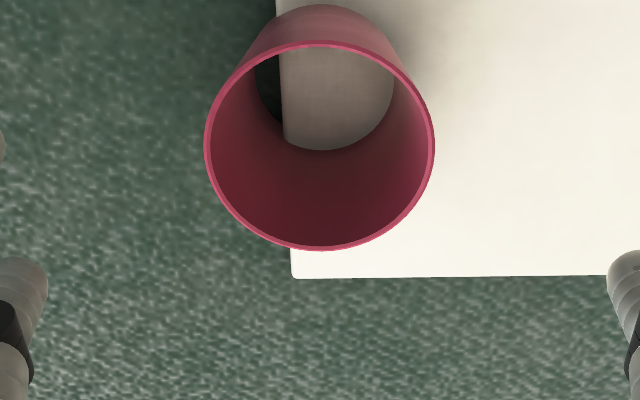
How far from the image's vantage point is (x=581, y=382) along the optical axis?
33.7 cm

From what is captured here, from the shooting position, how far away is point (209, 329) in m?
0.32

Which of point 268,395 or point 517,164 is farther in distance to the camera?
point 268,395

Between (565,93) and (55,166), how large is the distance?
8.76 inches

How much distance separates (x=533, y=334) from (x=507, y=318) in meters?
0.02

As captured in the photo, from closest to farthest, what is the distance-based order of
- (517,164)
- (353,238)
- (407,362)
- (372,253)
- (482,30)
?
1. (353,238)
2. (482,30)
3. (517,164)
4. (372,253)
5. (407,362)

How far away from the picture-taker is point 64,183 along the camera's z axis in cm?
28.1

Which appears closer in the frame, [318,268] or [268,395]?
[318,268]

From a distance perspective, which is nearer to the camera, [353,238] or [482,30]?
[353,238]

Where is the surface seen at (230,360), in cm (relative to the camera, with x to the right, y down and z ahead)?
(-4.9, 8.8, 33.3)

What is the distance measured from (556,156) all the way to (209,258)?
167 millimetres

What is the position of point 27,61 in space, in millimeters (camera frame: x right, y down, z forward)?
(-122, -58, 254)

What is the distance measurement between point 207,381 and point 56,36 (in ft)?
0.65

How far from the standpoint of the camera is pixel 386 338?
1.062 feet

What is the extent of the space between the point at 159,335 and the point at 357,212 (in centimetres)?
16.4

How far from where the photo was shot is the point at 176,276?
306mm

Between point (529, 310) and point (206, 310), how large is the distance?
167 millimetres

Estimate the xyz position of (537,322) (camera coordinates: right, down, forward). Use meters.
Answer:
(0.113, 0.064, 0.317)

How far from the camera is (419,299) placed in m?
0.31

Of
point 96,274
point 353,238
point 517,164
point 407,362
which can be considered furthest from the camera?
point 407,362

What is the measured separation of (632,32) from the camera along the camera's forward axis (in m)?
0.23

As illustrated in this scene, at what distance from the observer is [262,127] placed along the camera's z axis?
0.814ft

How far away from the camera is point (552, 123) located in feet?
0.82
